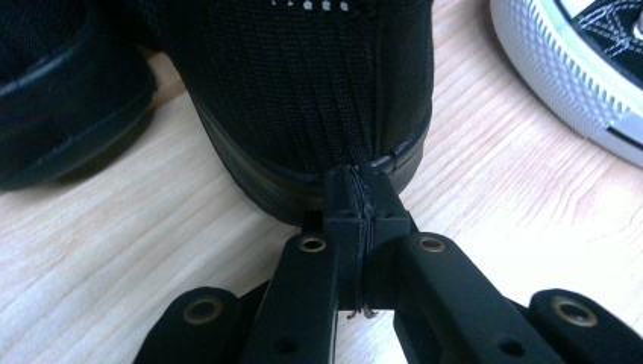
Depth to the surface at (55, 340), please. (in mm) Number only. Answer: 121
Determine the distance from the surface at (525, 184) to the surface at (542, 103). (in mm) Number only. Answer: 53
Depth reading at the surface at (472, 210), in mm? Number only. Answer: 151
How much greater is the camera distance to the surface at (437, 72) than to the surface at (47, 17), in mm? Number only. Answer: 80
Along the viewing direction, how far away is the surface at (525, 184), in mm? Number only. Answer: 157
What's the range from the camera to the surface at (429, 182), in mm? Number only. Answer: 155
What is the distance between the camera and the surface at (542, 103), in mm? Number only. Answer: 178
